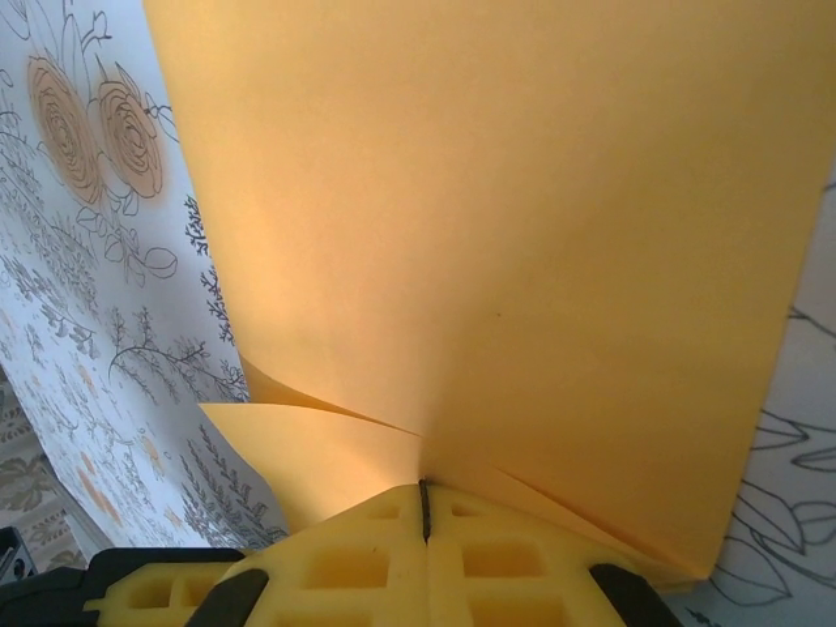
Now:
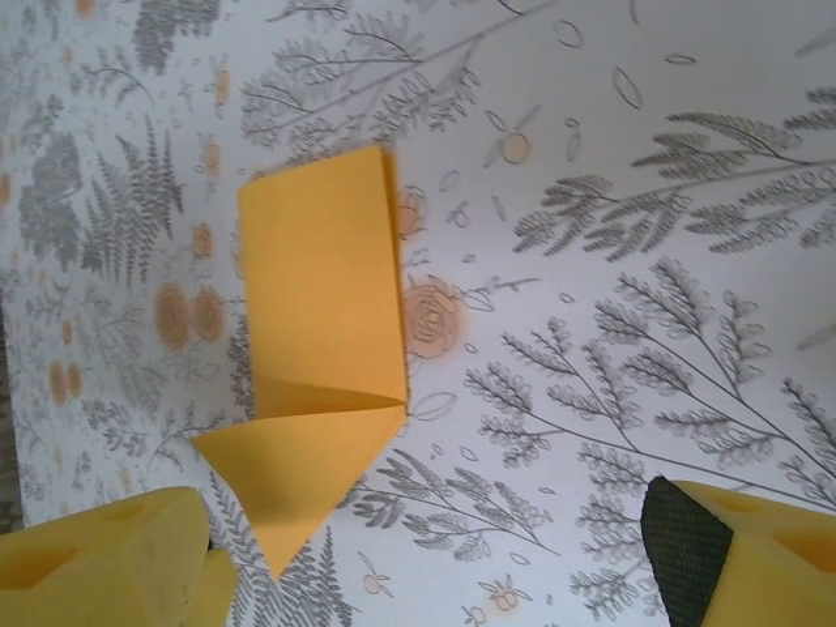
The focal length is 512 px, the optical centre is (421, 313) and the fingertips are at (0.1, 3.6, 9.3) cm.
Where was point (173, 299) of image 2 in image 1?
[58, 98]
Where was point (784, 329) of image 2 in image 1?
out of view
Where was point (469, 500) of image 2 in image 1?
out of view
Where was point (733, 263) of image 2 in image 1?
out of view
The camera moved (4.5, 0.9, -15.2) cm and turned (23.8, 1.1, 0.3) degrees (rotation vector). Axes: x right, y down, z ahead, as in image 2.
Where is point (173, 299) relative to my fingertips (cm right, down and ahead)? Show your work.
Same point in image 1: (58, 98)
Lens distortion: small
Corrected for the turn = (58, 98) rotated by (-23.8, -1.1, -0.3) degrees = (72, 323)
Parallax in x = 72 - 173 = -101 px
Pixels from centre = 72 - 421 = -349 px
Depth = (focal length * move right - pixels from centre * move ahead) / parallax = (512 * 4.5 - (-349) * (-15.2)) / (-101) = (2304 - 5304.8) / (-101) = -3000.8 / (-101) = 29.7 cm
Right of the camera = (x - centre x) * depth / focal length = (173 - 421) * 29.7 / 512 = -14.4 cm
Down from the camera = (y - centre y) * depth / focal length = (299 - 313) * 29.7 / 512 = -0.8 cm
Offset = (right, down, depth) - fingertips = (-14.4, -0.8, 29.7) - (0.1, 3.6, 9.3) = (-14.5, -4.4, 20.4) cm
Would closing now pinch that exact spot? no
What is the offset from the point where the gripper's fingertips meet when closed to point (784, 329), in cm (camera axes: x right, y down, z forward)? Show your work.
Same point in image 1: out of view, so can't triangulate
Depth by eye: about 11.8 cm
Right of the camera = (x - centre x) * depth / focal length = (784 - 421) * 11.8 / 512 = 8.4 cm
Down from the camera = (y - centre y) * depth / focal length = (329 - 313) * 11.8 / 512 = 0.4 cm
Offset = (right, down, depth) - fingertips = (8.4, 0.4, 11.8) - (0.1, 3.6, 9.3) = (8.3, -3.2, 2.5) cm
Would closing now pinch that exact spot? no
